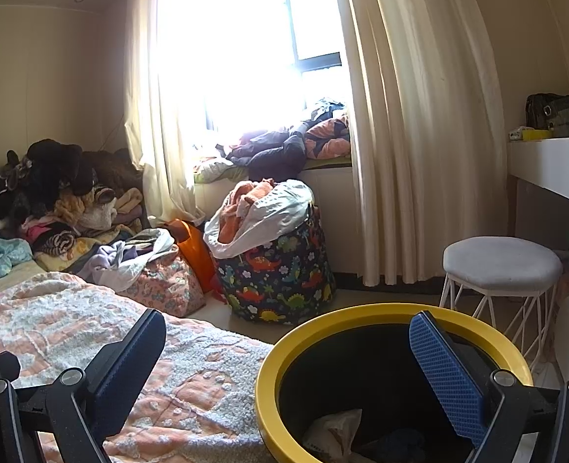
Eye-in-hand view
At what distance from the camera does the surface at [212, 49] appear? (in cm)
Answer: about 237.6 centimeters
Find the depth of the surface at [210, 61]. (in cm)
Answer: about 240.1 centimeters
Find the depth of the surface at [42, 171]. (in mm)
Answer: about 1326 millimeters
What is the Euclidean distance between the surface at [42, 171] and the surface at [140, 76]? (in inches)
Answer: about 35.8 inches
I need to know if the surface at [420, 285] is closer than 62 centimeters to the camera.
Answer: no
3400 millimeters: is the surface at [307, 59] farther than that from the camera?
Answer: no
